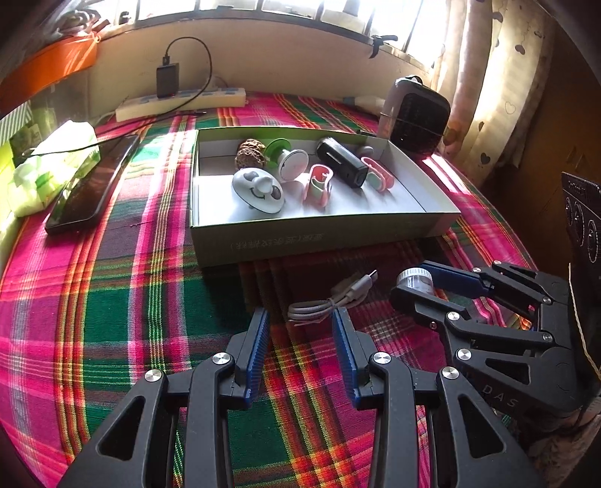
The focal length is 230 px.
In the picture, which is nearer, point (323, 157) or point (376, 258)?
point (376, 258)

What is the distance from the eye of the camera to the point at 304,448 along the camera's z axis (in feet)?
0.287

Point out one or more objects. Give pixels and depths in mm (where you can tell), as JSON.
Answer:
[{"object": "white round gadget", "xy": [257, 190], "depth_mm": 165}, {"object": "small heater", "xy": [417, 113], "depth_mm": 276}, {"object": "small white-capped jar", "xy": [414, 279], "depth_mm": 140}, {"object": "black phone", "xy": [92, 183]}, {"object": "tissue pack", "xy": [49, 164]}, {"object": "power strip", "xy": [180, 101], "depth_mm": 302}]

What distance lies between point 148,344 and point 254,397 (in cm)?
7.6

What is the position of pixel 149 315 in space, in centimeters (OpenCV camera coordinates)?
(-8.9, 3.6, 11.3)

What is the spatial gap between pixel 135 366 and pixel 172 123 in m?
0.338

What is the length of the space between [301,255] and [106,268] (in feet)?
0.474

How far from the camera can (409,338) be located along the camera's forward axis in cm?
13.8

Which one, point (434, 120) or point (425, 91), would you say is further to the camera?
point (434, 120)

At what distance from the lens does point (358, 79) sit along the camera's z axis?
47.0 cm

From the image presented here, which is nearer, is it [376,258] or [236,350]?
[236,350]

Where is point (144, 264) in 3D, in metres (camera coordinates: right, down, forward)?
(-0.106, 0.006, 0.132)

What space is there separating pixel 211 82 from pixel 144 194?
0.317 meters

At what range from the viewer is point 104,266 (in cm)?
12.2

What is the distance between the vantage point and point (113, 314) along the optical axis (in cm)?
10.5

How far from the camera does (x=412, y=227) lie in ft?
0.590

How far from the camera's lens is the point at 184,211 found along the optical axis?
0.167 meters

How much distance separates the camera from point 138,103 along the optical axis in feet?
0.911
